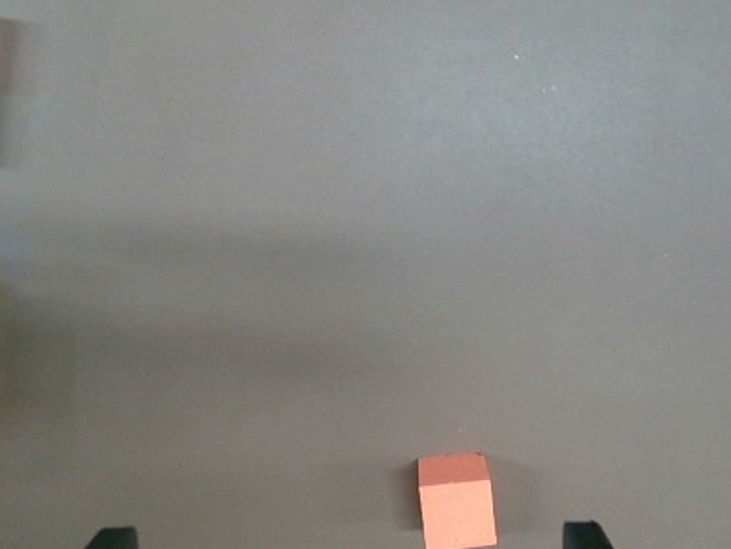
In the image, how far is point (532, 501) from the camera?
2.144 feet

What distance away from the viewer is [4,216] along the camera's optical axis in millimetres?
628

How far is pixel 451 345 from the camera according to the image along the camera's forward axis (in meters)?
0.633

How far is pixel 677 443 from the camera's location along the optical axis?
0.640 meters

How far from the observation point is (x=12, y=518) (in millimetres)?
674

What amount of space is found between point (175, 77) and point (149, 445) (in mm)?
325

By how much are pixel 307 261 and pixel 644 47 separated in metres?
0.335

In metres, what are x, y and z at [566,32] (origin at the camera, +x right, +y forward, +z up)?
(0.167, 0.586, 0.200)

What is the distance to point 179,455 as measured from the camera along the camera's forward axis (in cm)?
65.9

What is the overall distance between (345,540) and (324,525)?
0.024m

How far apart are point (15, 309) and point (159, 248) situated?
13.9cm

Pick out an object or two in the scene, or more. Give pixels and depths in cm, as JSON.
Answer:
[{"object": "orange block", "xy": [456, 501], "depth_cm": 59.3}]

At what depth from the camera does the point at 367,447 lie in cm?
65.1

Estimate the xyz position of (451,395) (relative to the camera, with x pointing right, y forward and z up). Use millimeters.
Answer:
(77, 640, -108)

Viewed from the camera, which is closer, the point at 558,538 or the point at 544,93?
the point at 544,93

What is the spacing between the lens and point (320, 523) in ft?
2.182

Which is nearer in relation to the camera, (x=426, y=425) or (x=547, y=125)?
(x=547, y=125)

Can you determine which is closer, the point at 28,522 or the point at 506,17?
the point at 506,17
